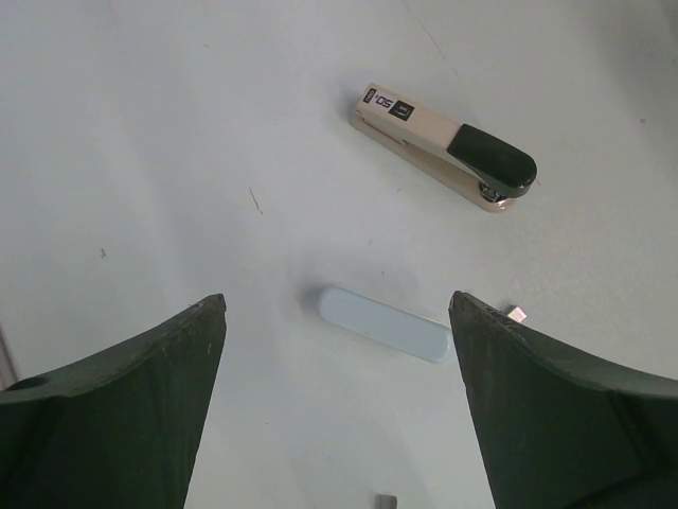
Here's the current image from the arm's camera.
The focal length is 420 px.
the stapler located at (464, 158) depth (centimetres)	29.8
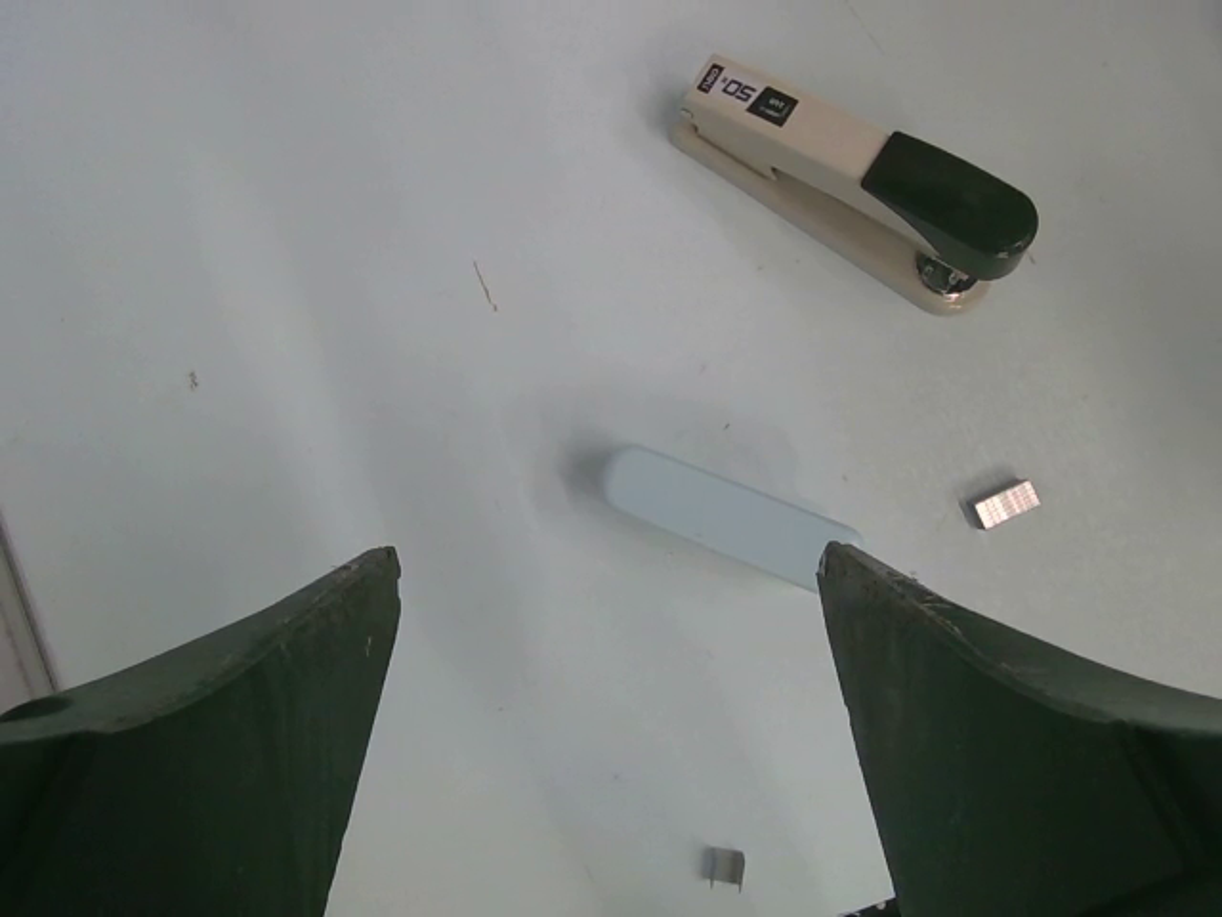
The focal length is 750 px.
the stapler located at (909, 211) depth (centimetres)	27.2
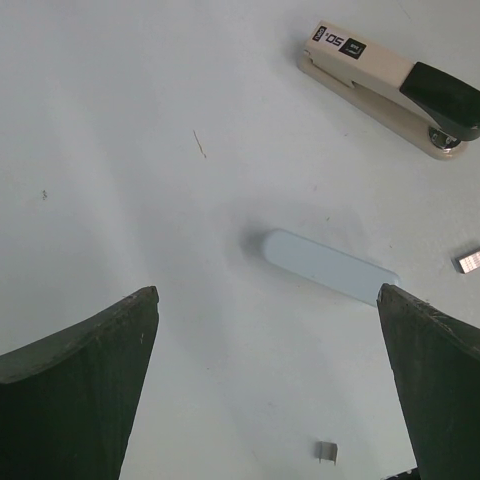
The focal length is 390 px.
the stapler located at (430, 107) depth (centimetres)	26.7
